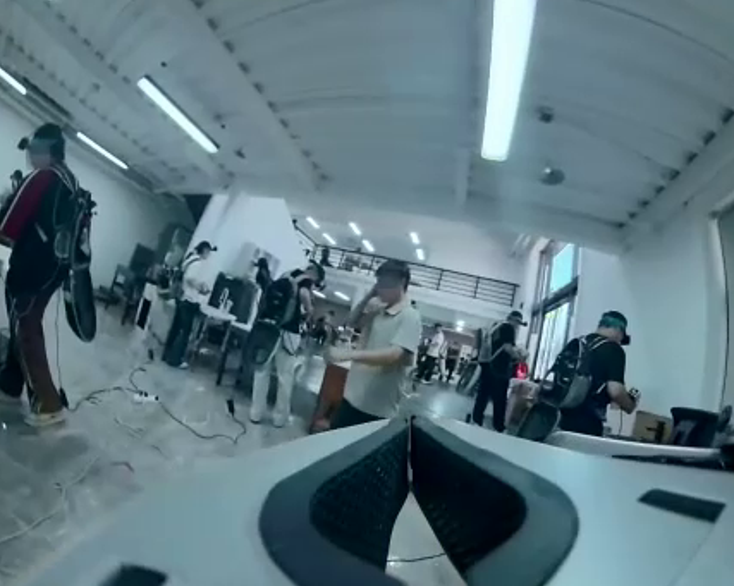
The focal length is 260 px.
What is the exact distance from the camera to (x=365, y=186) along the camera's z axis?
3.211 metres

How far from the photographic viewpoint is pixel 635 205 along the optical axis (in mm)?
1715

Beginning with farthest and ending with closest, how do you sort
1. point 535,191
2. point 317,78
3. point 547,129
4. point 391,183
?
point 391,183
point 535,191
point 317,78
point 547,129

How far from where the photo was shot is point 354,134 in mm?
2385

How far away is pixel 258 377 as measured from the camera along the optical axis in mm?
2347

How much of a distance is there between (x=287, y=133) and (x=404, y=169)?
1.366 metres

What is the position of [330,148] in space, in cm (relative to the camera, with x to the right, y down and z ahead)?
(-43.3, -162.1, 271.2)

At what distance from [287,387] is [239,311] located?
175.9 cm

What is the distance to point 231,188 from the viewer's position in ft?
13.378

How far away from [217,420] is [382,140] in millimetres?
3039

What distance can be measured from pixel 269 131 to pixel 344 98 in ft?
3.223

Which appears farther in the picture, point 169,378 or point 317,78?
point 169,378

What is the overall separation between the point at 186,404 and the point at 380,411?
6.447ft

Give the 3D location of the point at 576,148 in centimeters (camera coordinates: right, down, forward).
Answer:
(167.1, -119.4, 154.2)

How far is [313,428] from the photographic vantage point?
2.399 meters

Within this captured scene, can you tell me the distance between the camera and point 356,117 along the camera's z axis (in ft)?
7.014

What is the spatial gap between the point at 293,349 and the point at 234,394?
105.9cm

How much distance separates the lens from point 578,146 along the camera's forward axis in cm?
151.7

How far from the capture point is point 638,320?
173.7 centimetres

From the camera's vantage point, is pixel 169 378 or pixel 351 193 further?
pixel 351 193

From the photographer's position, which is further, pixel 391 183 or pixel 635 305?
pixel 391 183

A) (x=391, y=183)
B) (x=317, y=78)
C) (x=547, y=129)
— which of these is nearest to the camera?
(x=547, y=129)

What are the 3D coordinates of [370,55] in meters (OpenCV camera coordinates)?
(-0.022, -1.672, 1.455)
